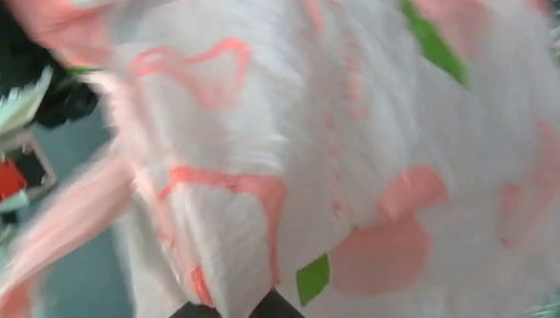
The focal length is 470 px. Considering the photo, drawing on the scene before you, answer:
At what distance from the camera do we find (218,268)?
0.10 m

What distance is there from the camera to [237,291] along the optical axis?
102 millimetres

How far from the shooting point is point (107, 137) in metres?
0.59

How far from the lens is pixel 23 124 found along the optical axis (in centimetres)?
25.5

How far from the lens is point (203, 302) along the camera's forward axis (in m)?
0.10

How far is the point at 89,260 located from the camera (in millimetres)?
610

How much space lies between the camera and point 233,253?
10.0 cm

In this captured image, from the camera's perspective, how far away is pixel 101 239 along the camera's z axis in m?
0.59

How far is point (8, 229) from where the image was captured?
2.418 ft
